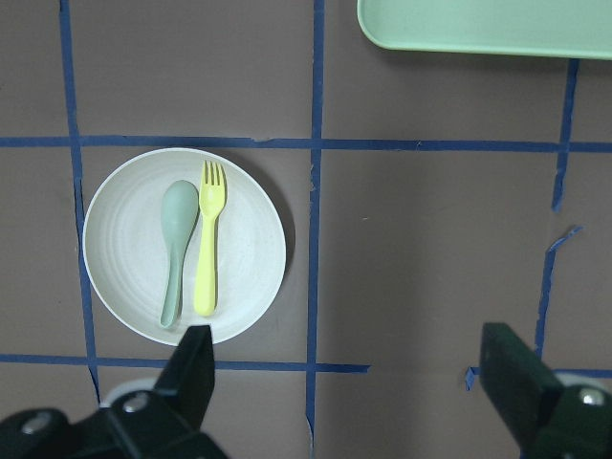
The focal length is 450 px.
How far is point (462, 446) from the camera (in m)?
0.496
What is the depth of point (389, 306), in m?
0.467
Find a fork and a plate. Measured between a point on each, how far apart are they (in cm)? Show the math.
Fork: pixel (206, 238), depth ≈ 44.0 cm
Plate: pixel (124, 249), depth ≈ 45.4 cm
Offset in the image plane ≈ 8.6 cm
Depth offset = 45.4 − 44.0 = 1.4 cm
Straight-line distance = √(offset in the image plane² + depth offset²) = √(8.6² + 1.4²) = 8.7 cm
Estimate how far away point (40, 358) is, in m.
0.487
